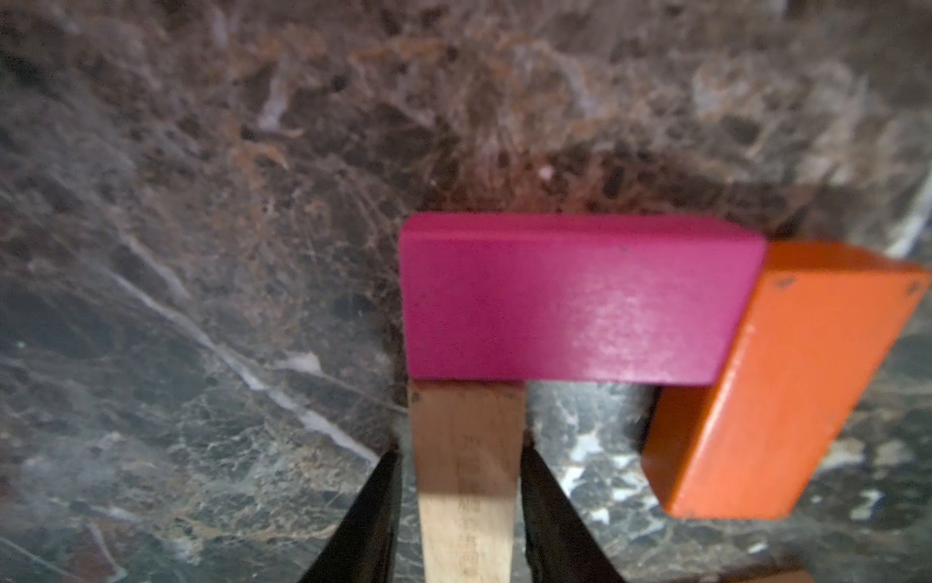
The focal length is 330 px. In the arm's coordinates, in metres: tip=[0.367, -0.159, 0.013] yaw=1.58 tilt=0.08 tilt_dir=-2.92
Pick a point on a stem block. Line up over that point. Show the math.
Stem block: pixel (466, 479)
Where the gripper would land: (458, 468)
Offset right in the image ≈ 0.002 m
Offset up in the image ≈ 0.013 m, after correcting for the viewing angle (in raw pixels, the point is below the landing spot)
Image right, in the arm's axes = (cos(yaw), sin(yaw)) = (cos(1.58), sin(1.58)) = (-0.009, 1.000)
Image up, in the arm's axes = (-sin(yaw), cos(yaw)) = (-1.000, -0.009)
Move = offset right × image right + offset up × image up = 0.002 × (-0.009, 1.000) + 0.013 × (-1.000, -0.009) = (-0.013, 0.002) m
New position = tip + move = (0.367, -0.159) + (-0.013, 0.002) = (0.354, -0.157) m
Distance to move = √((-0.013)² + 0.002²) = 0.013 m
Lined up before the move (within 0.02 m)? 0.013 < 0.02, so yes
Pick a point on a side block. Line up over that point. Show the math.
Side block: pixel (786, 383)
Where the gripper would land: (458, 468)
Offset right in the image ≈ 0.063 m
Offset up in the image ≈ 0.042 m
Image right, in the arm's axes = (cos(yaw), sin(yaw)) = (cos(1.58), sin(1.58)) = (-0.009, 1.000)
Image up, in the arm's axes = (-sin(yaw), cos(yaw)) = (-1.000, -0.009)
Move = offset right × image right + offset up × image up = 0.063 × (-0.009, 1.000) + 0.042 × (-1.000, -0.009) = (-0.043, 0.063) m
New position = tip + move = (0.367, -0.159) + (-0.043, 0.063) = (0.324, -0.096) m
Distance to move = √((-0.043)² + 0.063²) = 0.076 m
Lined up before the move (within 0.02 m)? 0.076 ≥ 0.02, so no
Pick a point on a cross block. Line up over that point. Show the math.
Cross block: pixel (570, 298)
Where the gripper would land: (458, 468)
Offset right in the image ≈ 0.021 m
Offset up in the image ≈ 0.059 m
Image right, in the arm's axes = (cos(yaw), sin(yaw)) = (cos(1.58), sin(1.58)) = (-0.009, 1.000)
Image up, in the arm's axes = (-sin(yaw), cos(yaw)) = (-1.000, -0.009)
Move = offset right × image right + offset up × image up = 0.021 × (-0.009, 1.000) + 0.059 × (-1.000, -0.009) = (-0.059, 0.020) m
New position = tip + move = (0.367, -0.159) + (-0.059, 0.020) = (0.308, -0.139) m
Distance to move = √((-0.059)² + 0.020²) = 0.062 m
Lined up before the move (within 0.02 m)? 0.062 ≥ 0.02, so no
